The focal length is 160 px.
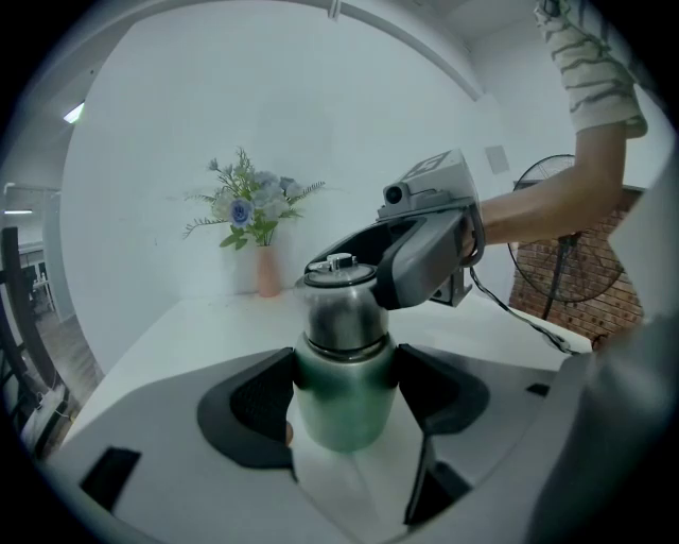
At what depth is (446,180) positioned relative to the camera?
3.99 inches

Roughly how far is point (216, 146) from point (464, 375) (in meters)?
0.574

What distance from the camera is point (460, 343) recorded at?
224mm

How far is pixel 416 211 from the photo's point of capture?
117 mm

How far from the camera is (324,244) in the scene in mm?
463

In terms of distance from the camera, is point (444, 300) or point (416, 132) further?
point (416, 132)

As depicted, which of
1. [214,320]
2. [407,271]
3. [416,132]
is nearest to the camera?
[407,271]

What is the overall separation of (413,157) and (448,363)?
71.4 centimetres

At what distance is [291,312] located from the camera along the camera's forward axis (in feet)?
1.063

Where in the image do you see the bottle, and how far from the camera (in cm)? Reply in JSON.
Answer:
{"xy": [342, 411], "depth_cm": 8.3}

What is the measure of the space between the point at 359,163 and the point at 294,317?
0.480 metres

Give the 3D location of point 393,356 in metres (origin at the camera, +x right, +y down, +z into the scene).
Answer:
(0.034, 0.056, 0.095)

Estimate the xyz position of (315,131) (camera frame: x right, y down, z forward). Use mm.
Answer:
(-75, -405, 375)

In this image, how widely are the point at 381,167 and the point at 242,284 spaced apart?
565 mm

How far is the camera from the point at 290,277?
442 mm

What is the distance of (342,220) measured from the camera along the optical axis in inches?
18.44

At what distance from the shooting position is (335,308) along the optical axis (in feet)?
0.247

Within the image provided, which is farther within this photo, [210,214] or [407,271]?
[210,214]
